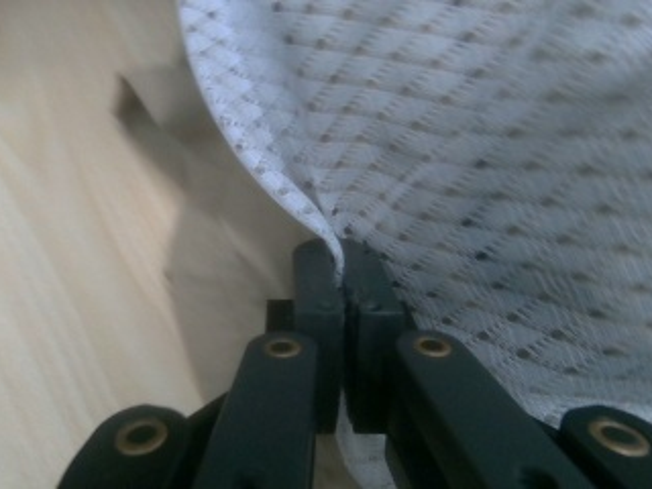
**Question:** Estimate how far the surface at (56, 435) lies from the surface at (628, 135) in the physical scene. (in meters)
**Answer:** 0.161m

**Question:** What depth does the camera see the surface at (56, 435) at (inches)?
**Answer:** 4.9in

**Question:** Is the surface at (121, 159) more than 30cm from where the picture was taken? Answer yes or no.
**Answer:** no

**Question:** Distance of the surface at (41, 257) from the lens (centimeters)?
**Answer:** 13.8cm

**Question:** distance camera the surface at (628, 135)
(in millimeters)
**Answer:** 84mm

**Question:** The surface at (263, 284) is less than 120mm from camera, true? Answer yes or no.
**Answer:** no

